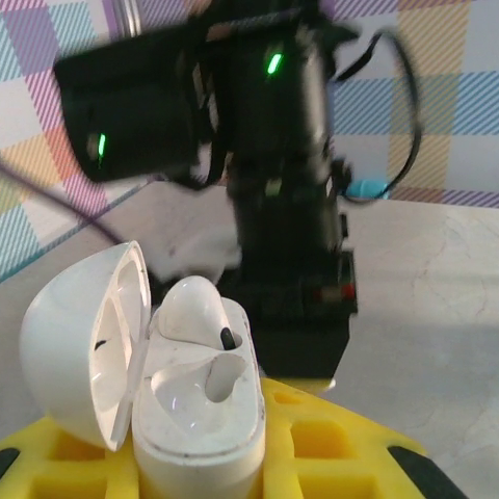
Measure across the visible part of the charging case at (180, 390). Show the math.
Actual size ≈ 4.2 cm
Opposite edges: (46, 285), (263, 455)
Apparent size = √((263 − 46)² + (455 − 285)²) = 276 px
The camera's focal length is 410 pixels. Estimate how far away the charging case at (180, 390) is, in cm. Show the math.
Distance from the camera = focal length × actual size / apparent size = 410 × 4.2 / 276 = 6.2 cm
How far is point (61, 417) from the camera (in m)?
0.057
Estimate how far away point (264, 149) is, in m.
0.190
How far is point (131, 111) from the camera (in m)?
0.183
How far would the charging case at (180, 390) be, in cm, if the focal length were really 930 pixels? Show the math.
Distance from the camera = focal length × actual size / apparent size = 930 × 4.2 / 276 = 14.2 cm
